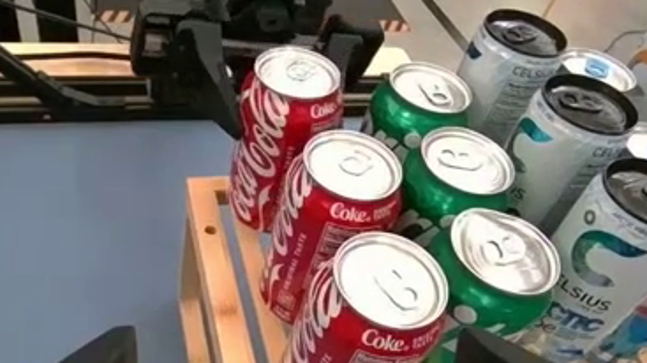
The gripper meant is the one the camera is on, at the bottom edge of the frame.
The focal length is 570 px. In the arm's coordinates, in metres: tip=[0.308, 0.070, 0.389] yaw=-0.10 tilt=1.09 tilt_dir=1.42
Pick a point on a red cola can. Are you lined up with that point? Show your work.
Red cola can: pixel (339, 201)
Going straight down, the gripper lands: below the picture
Offset right in the picture ≈ 0.046 m
Offset up in the picture ≈ 0.160 m
Picture right, in the arm's axes = (cos(yaw), sin(yaw)) = (cos(-0.10), sin(-0.10)) = (0.995, -0.100)
Picture up, in the arm's axes = (-sin(yaw), cos(yaw)) = (0.100, 0.995)
Move = offset right × picture right + offset up × picture up = 0.046 × (0.995, -0.100) + 0.160 × (0.100, 0.995) = (0.062, 0.155) m
New position = tip + move = (0.308, 0.070) + (0.062, 0.155) = (0.370, 0.225) m
Distance to move = √(0.062² + 0.155²) = 0.167 m
Lined up (within 0.02 m)? 0.167 ≥ 0.02, so no
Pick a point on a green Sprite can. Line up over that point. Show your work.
Green Sprite can: pixel (461, 166)
Going straight down, the gripper lands: below the picture
Offset right in the picture ≈ 0.118 m
Offset up in the picture ≈ 0.193 m
Picture right, in the arm's axes = (cos(yaw), sin(yaw)) = (cos(-0.10), sin(-0.10)) = (0.995, -0.100)
Picture up, in the arm's axes = (-sin(yaw), cos(yaw)) = (0.100, 0.995)
Move = offset right × picture right + offset up × picture up = 0.118 × (0.995, -0.100) + 0.193 × (0.100, 0.995) = (0.137, 0.180) m
New position = tip + move = (0.308, 0.070) + (0.137, 0.180) = (0.445, 0.250) m
Distance to move = √(0.137² + 0.180²) = 0.226 m
Lined up before the move (within 0.02 m)? 0.226 ≥ 0.02, so no
